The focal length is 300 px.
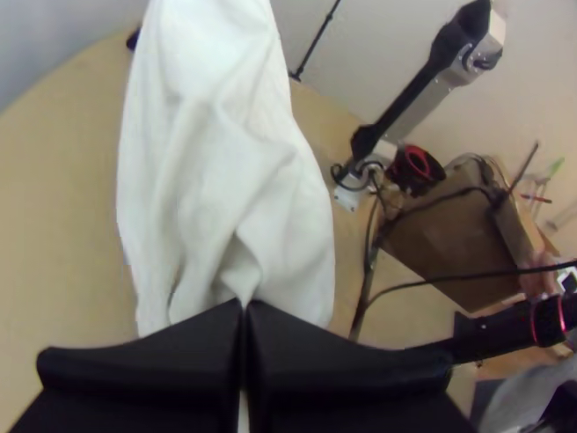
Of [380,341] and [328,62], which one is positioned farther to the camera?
[328,62]

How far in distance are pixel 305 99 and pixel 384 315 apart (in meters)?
0.537

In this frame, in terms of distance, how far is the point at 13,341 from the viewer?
24.7cm

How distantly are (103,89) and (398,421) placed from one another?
0.673 m

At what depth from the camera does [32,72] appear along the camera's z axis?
1.583 ft

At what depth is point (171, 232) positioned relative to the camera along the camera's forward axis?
0.376 feet

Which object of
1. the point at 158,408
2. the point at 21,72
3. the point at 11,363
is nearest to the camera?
the point at 158,408

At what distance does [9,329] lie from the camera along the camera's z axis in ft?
0.821

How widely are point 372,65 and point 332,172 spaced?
869 millimetres

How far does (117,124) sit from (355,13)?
1.030 metres

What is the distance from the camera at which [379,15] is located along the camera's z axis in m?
0.999

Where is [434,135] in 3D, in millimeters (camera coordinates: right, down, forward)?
(732, -399, 1346)

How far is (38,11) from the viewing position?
0.381 m

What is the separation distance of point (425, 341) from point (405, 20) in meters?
1.168

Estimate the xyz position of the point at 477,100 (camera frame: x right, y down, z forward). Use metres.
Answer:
(0.896, -0.531, 1.139)

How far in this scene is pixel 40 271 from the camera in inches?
12.13

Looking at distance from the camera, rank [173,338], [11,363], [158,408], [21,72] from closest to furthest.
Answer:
[158,408] < [173,338] < [11,363] < [21,72]

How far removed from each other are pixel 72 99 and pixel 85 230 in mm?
305

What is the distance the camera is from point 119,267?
367mm

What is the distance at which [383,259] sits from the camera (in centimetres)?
57.9

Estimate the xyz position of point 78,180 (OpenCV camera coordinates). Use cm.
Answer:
(-32.8, -6.0, 39.4)

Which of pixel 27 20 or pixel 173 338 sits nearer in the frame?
pixel 173 338

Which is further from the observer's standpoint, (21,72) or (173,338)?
(21,72)
